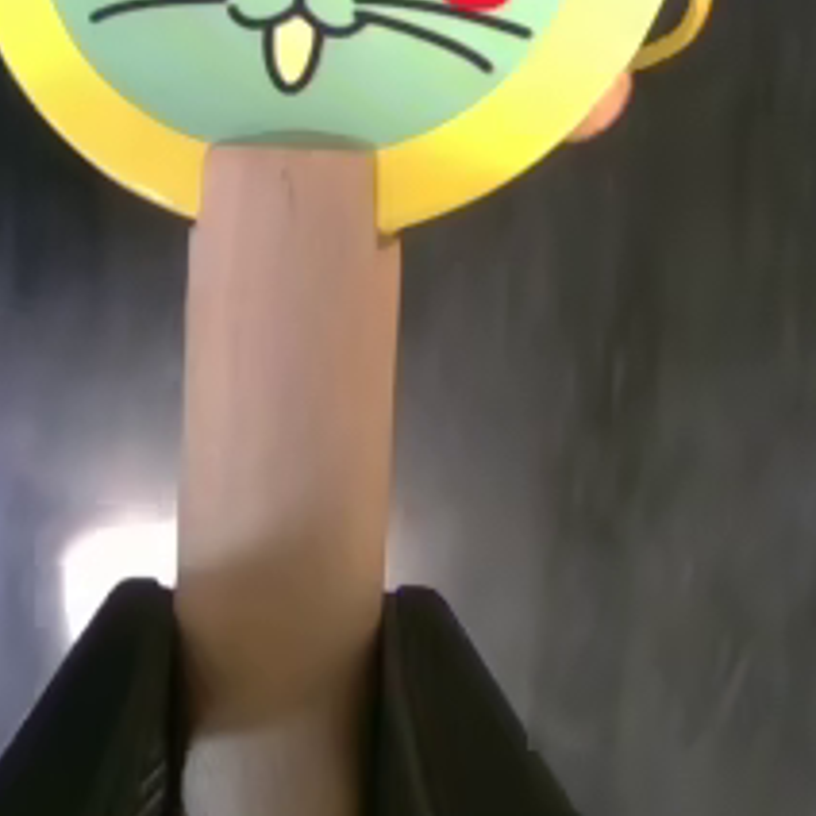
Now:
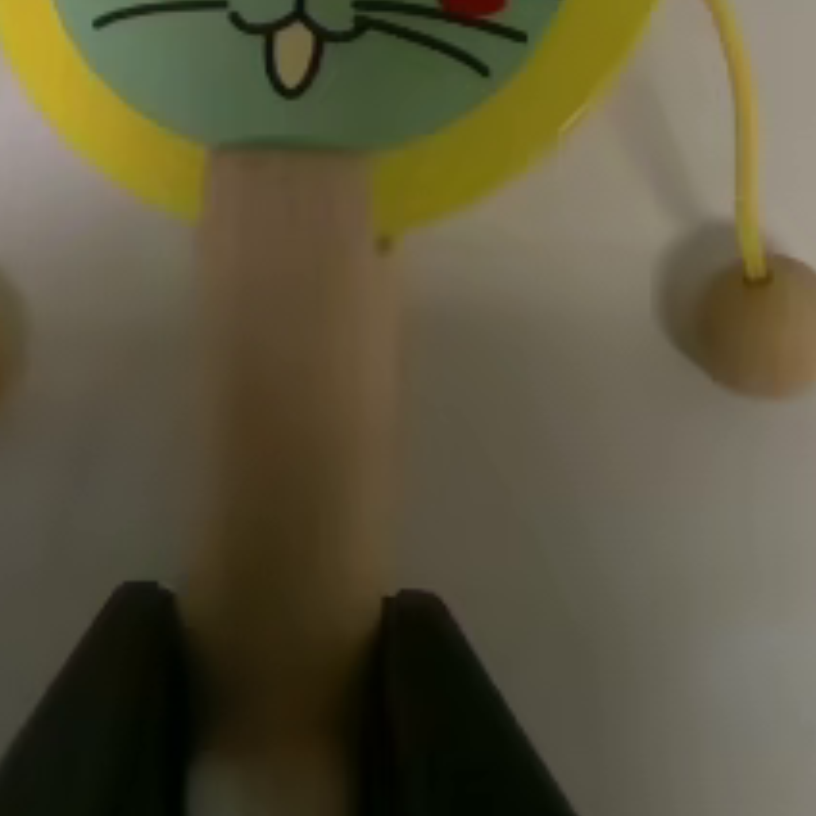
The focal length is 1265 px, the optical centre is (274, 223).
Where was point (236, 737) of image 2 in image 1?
moved
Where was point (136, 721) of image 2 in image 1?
on the gripper
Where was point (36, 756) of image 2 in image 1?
on the gripper
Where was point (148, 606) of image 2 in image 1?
on the gripper
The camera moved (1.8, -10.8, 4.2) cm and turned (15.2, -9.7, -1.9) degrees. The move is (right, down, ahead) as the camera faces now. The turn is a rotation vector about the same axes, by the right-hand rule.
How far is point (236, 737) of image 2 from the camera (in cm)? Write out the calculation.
Same point in image 1: it moved, so can't triangulate
Depth ≈ 8.7 cm
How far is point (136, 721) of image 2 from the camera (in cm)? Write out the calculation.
Same point in image 1: it moves with the camera, so can't triangulate
Depth ≈ 8.0 cm
